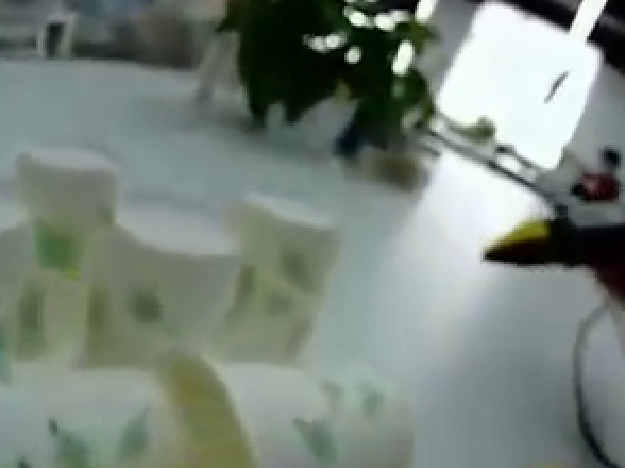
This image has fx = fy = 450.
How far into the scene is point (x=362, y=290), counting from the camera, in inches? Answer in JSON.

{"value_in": 14}

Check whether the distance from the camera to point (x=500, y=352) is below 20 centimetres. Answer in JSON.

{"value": false}

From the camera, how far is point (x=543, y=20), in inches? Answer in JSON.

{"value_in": 171}

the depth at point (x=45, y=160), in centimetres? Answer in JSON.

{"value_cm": 17}

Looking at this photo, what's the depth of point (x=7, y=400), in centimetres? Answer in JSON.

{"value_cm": 9}

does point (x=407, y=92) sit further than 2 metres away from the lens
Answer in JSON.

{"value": false}

